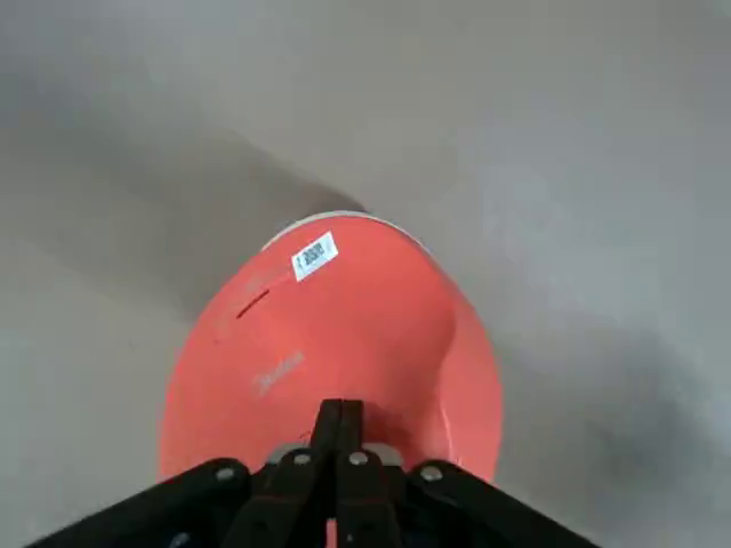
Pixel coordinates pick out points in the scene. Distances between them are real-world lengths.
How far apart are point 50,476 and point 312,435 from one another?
0.468 meters

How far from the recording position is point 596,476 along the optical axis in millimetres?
526

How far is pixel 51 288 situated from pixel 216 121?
20.8 centimetres

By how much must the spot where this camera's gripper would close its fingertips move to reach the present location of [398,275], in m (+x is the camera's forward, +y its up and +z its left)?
(0.016, 0.052, -0.020)

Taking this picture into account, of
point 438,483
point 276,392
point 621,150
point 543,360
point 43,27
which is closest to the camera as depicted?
point 438,483

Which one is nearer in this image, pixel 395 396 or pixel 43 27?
pixel 395 396

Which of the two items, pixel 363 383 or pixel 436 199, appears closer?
pixel 363 383

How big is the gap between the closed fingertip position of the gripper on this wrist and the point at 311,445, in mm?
37

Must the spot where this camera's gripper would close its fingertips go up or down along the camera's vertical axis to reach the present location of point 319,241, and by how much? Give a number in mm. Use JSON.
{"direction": "up", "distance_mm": 68}

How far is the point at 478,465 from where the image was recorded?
0.165 m

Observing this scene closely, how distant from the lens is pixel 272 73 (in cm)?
35.1

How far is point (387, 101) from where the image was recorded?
367 mm

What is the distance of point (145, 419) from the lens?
1.432ft

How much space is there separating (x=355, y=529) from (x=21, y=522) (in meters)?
0.562

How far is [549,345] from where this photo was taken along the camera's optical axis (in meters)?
0.460

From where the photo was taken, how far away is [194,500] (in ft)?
0.311

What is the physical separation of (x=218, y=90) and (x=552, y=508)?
0.578 metres

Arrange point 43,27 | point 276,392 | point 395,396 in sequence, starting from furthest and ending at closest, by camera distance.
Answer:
point 43,27 → point 276,392 → point 395,396

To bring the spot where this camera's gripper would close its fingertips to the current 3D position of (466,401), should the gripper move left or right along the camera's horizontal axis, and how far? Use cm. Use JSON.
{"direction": "right", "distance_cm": 4.5}

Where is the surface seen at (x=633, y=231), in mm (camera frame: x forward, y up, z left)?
(429, 48, -259)

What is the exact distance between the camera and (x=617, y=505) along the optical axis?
1.785 feet

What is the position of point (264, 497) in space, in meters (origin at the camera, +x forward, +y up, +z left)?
(0.089, -0.044, 0.021)

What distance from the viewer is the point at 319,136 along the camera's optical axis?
0.370m

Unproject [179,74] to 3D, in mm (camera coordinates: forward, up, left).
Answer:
(345, 161, 147)

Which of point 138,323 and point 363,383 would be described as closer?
point 363,383

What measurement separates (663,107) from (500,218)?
17.3 centimetres

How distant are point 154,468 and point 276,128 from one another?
1.192ft
